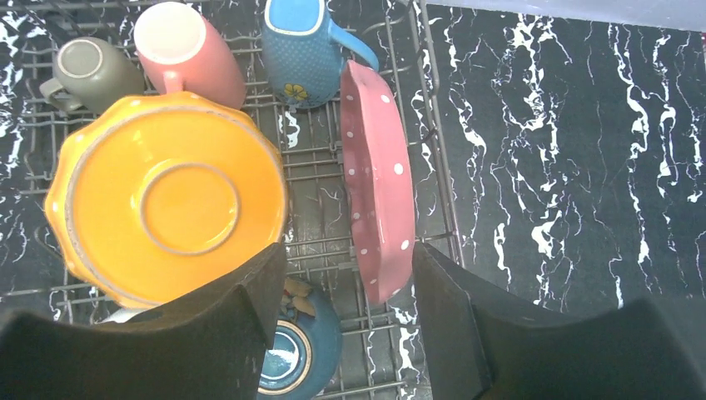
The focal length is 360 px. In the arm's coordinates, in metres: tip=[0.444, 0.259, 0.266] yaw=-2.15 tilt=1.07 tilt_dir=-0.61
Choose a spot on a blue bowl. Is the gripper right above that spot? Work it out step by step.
Blue bowl: at (302, 358)
Spot straight below the gripper: (337, 264)
Error right in the image ≈ -0.030 m
Error up in the image ≈ -0.078 m
Image right, in the arm's axes = (cos(yaw), sin(yaw)) = (cos(-2.15), sin(-2.15)) = (-0.547, -0.837)
Image up, in the arm's axes = (-sin(yaw), cos(yaw)) = (0.837, -0.547)
Move = error right × image right + error up × image up = -0.030 × (-0.547, -0.837) + (-0.078) × (0.837, -0.547) = (-0.049, 0.068) m
Goal = tip + move = (0.444, 0.259) + (-0.049, 0.068) = (0.395, 0.327) m
Distance to move = √((-0.049)² + 0.068²) = 0.084 m
Lined up (within 0.02 m)? 0.084 ≥ 0.02, so no
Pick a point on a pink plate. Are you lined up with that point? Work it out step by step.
Pink plate: at (375, 158)
Spot straight below the gripper: (337, 264)
Error right in the image ≈ 0.018 m
Error up in the image ≈ 0.056 m
Image right, in the arm's axes = (cos(yaw), sin(yaw)) = (cos(-2.15), sin(-2.15)) = (-0.547, -0.837)
Image up, in the arm's axes = (-sin(yaw), cos(yaw)) = (0.837, -0.547)
Move = error right × image right + error up × image up = 0.018 × (-0.547, -0.837) + 0.056 × (0.837, -0.547) = (0.037, -0.046) m
Goal = tip + move = (0.444, 0.259) + (0.037, -0.046) = (0.481, 0.213) m
Distance to move = √(0.037² + (-0.046)²) = 0.059 m
Lined up (within 0.02 m)? 0.059 ≥ 0.02, so no
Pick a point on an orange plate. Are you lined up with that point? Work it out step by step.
Orange plate: at (165, 203)
Spot straight below the gripper: (337, 264)
Error right in the image ≈ -0.138 m
Error up in the image ≈ 0.046 m
Image right, in the arm's axes = (cos(yaw), sin(yaw)) = (cos(-2.15), sin(-2.15)) = (-0.547, -0.837)
Image up, in the arm's axes = (-sin(yaw), cos(yaw)) = (0.837, -0.547)
Move = error right × image right + error up × image up = -0.138 × (-0.547, -0.837) + 0.046 × (0.837, -0.547) = (0.114, 0.090) m
Goal = tip + move = (0.444, 0.259) + (0.114, 0.090) = (0.558, 0.349) m
Distance to move = √(0.114² + 0.090²) = 0.145 m
Lined up (within 0.02 m)? 0.145 ≥ 0.02, so no
